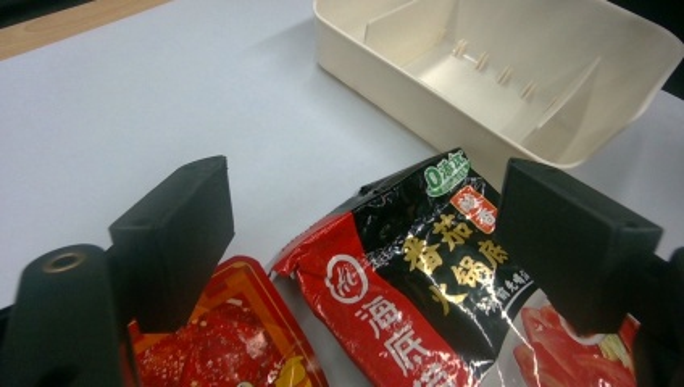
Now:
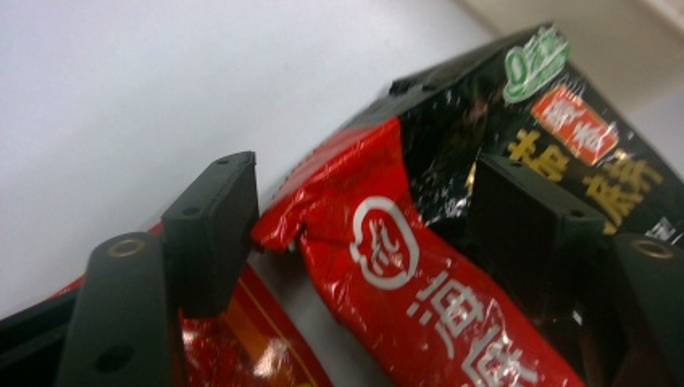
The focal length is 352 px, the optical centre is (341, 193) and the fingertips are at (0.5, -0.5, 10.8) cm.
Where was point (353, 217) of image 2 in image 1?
[327, 264]
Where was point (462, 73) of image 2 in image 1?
[394, 183]
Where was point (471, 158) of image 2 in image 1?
[405, 232]
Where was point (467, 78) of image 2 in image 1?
[396, 186]
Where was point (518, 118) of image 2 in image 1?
[440, 206]
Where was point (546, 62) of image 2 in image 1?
[455, 172]
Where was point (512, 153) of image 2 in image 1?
[435, 229]
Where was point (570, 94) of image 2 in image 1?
[474, 190]
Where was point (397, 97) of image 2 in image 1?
[362, 196]
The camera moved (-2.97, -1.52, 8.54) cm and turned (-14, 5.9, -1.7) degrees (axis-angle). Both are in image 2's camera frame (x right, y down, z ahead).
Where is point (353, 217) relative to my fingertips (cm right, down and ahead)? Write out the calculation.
In image 1: (327, 264)
Lens distortion: small
Without the rotation = (327, 264) rotated by (14, -5.9, 1.7) degrees = (290, 176)
Disparity in x = 290 - 353 = -63 px
Pixels from centre = 290 - 341 = -51 px
Depth = (focal length · move right - pixels from centre · move ahead) / disparity = (352 · (-2.97) - (-51) · 8.54) / (-63) = (-1045.44 - (-435.54)) / (-63) = -609.9 / (-63) = 9.7 cm
Right of the camera = (x - centre x) · depth / focal length = (353 - 341) · 9.7 / 352 = 0.3 cm
Down from the camera = (y - centre y) · depth / focal length = (217 - 193) · 9.7 / 352 = 0.7 cm
Offset = (right, down, depth) - fingertips = (0.3, 0.7, 9.7) - (0.5, -0.5, 10.8) = (-0.2, 1.2, -1.1) cm
Between the fingers? yes
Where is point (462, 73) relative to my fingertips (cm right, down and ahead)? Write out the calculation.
In image 1: (394, 183)
Lens distortion: small
Without the rotation = (394, 183) rotated by (14, -5.9, 1.7) degrees = (360, 96)
Disparity in x = 360 - 462 = -102 px
Pixels from centre = 360 - 341 = 19 px
Depth = (focal length · move right - pixels from centre · move ahead) / disparity = (352 · (-2.97) - 19 · 8.54) / (-102) = (-1045.44 - 162.26) / (-102) = -1207.7 / (-102) = 11.8 cm
Right of the camera = (x - centre x) · depth / focal length = (462 - 341) · 11.8 / 352 = 4.1 cm
Down from the camera = (y - centre y) · depth / focal length = (73 - 193) · 11.8 / 352 = -4.0 cm
Offset = (right, down, depth) - fingertips = (4.1, -4.0, 11.8) - (0.5, -0.5, 10.8) = (3.6, -3.5, 1.0) cm
Between the fingers? no
